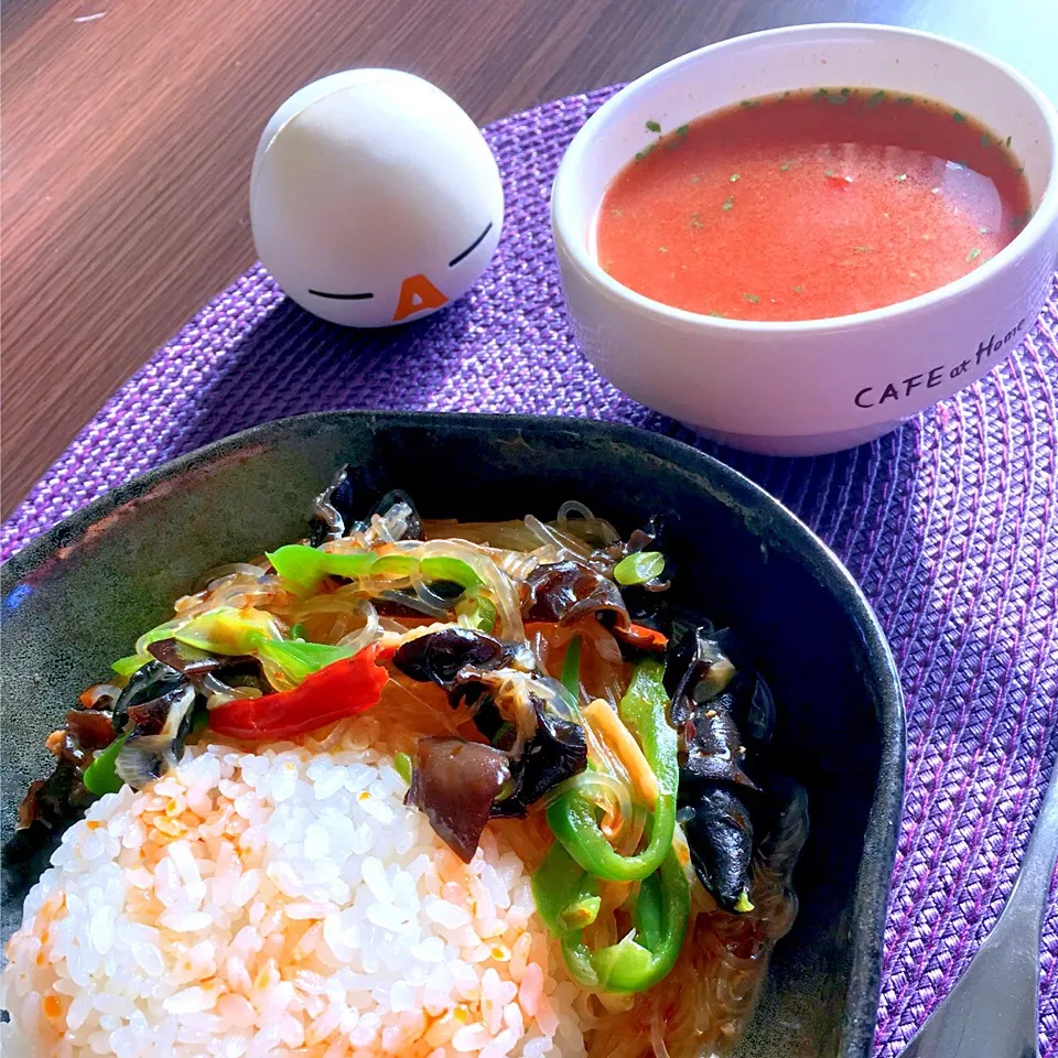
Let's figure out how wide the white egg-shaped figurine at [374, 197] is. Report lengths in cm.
7 cm

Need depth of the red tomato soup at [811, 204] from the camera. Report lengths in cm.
39 cm

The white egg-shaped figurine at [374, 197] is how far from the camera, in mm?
428 mm

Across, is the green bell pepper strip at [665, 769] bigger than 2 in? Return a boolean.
False

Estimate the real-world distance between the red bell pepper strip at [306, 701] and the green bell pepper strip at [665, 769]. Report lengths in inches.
3 in

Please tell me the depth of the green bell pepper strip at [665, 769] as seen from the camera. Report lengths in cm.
33 cm

